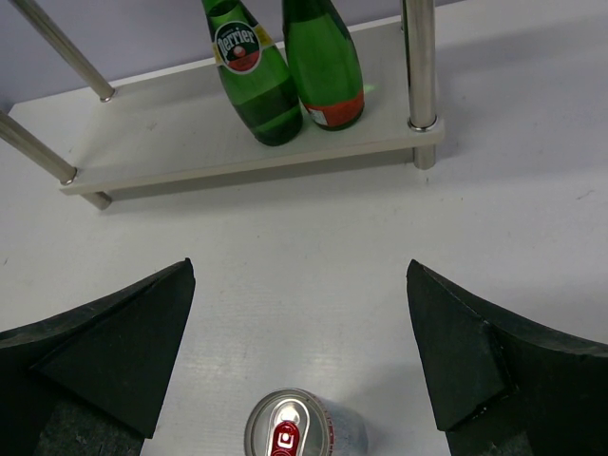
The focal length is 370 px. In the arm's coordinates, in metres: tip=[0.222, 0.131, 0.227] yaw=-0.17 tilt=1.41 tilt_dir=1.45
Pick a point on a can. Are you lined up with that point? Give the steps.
Can: pixel (292, 422)
Going straight down, the gripper lands at: (380, 367)
Error right in the image ≈ -0.034 m
Error up in the image ≈ -0.049 m
Image right, in the arm's axes = (cos(yaw), sin(yaw)) = (cos(-0.17), sin(-0.17)) = (0.986, -0.169)
Image up, in the arm's axes = (-sin(yaw), cos(yaw)) = (0.169, 0.986)
Move = error right × image right + error up × image up = -0.034 × (0.986, -0.169) + (-0.049) × (0.169, 0.986) = (-0.042, -0.043) m
New position = tip + move = (0.222, 0.131) + (-0.042, -0.043) = (0.180, 0.088) m
Distance to move = √((-0.042)² + (-0.043)²) = 0.060 m
Lined up (within 0.02 m)? 0.060 ≥ 0.02, so no
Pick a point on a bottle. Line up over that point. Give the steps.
Bottle: pixel (258, 85)
Going straight down, the gripper lands at: (380, 367)
Error right in the image ≈ -0.073 m
Error up in the image ≈ 0.230 m
Image right, in the arm's axes = (cos(yaw), sin(yaw)) = (cos(-0.17), sin(-0.17)) = (0.986, -0.169)
Image up, in the arm's axes = (-sin(yaw), cos(yaw)) = (0.169, 0.986)
Move = error right × image right + error up × image up = -0.073 × (0.986, -0.169) + 0.230 × (0.169, 0.986) = (-0.033, 0.239) m
New position = tip + move = (0.222, 0.131) + (-0.033, 0.239) = (0.189, 0.370) m
Distance to move = √((-0.033)² + 0.239²) = 0.241 m
Already lined up (within 0.02 m)? 0.241 ≥ 0.02, so no
